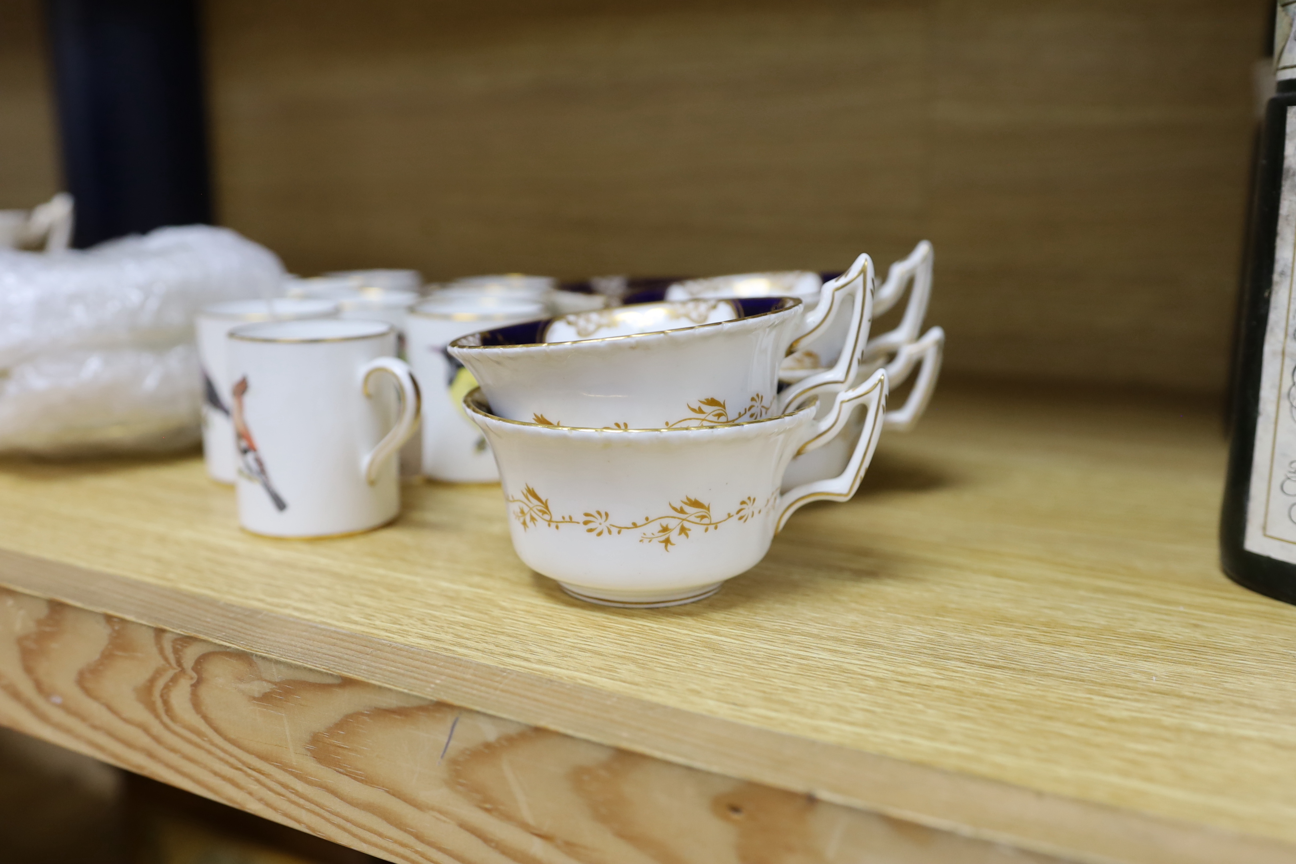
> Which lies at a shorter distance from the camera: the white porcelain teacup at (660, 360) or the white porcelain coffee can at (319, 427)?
the white porcelain teacup
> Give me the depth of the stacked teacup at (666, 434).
approx. 35.3 cm
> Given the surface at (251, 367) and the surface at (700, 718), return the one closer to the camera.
the surface at (700, 718)
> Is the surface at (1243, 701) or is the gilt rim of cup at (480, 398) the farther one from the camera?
the gilt rim of cup at (480, 398)
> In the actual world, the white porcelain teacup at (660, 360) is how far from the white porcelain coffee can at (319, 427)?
approx. 12.6 cm
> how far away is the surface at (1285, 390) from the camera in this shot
approx. 36.7 cm
